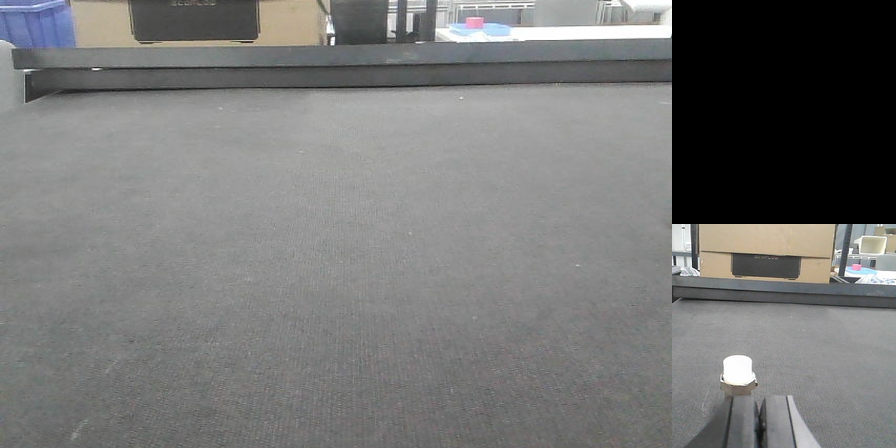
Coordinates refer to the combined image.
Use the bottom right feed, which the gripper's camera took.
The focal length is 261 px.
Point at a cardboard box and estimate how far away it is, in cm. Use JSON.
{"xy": [766, 251], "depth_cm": 90.4}
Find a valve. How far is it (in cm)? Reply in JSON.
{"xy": [738, 376], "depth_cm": 28.6}
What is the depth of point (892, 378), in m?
0.47
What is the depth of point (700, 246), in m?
0.91
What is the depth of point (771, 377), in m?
0.45
